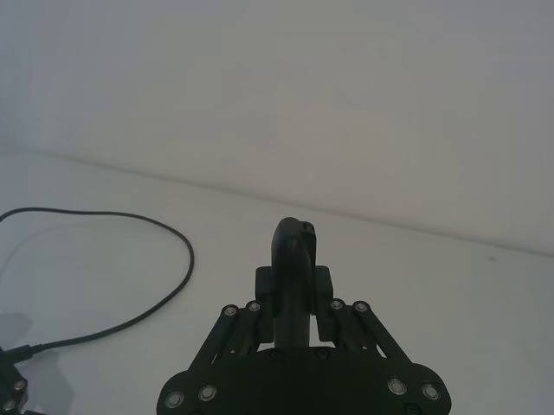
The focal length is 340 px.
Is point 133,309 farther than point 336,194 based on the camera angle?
No

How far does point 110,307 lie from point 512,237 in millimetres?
486

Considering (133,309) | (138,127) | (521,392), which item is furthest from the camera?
(138,127)

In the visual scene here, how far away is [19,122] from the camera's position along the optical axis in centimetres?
61.6

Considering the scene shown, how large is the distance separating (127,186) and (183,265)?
0.740ft

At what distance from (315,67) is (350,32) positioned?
54 mm

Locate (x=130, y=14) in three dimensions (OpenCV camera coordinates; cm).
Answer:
(-19.4, -26.0, 45.2)

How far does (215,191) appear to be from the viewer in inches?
21.25

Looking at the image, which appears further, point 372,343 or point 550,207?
point 550,207

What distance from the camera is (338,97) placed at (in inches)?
16.75

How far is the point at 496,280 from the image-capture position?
0.383 metres

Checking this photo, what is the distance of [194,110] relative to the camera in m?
0.494

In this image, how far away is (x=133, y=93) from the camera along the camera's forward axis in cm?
51.2

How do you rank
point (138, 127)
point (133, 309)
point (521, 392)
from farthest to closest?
1. point (138, 127)
2. point (133, 309)
3. point (521, 392)

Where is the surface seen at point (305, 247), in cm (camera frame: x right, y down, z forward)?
(1.3, 1.8, 15.1)

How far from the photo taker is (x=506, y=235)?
0.436 meters

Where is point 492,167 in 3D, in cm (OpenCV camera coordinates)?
(26.2, -4.9, 40.8)

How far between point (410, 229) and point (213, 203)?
285mm

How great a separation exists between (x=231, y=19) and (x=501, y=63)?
12.21 inches

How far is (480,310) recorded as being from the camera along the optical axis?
34.7 cm

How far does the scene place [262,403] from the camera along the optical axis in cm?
9.7

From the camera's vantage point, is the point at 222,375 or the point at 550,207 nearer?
the point at 222,375

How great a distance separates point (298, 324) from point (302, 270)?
0.082 ft
